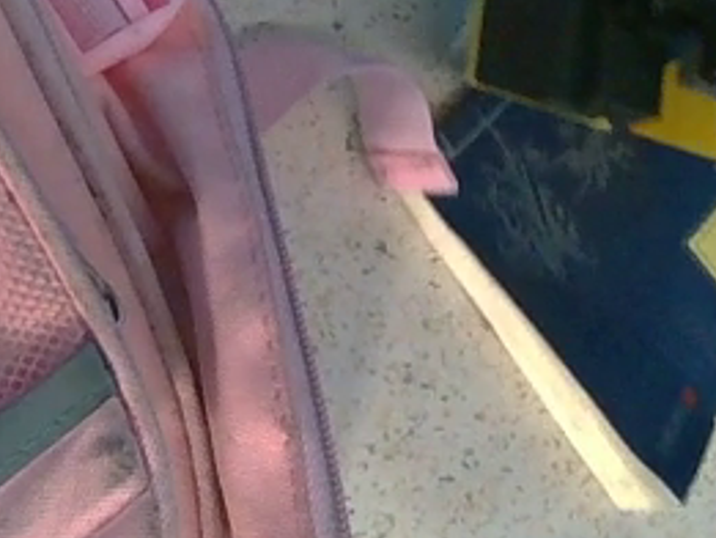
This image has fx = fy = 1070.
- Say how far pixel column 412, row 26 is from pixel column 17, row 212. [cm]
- 19.4 cm
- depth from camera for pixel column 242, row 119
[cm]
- 22.2 cm
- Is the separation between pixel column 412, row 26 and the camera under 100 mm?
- Nope
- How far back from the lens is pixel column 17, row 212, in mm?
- 171 mm
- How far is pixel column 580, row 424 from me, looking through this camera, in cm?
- 34.0 cm
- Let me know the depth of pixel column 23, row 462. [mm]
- 164 mm
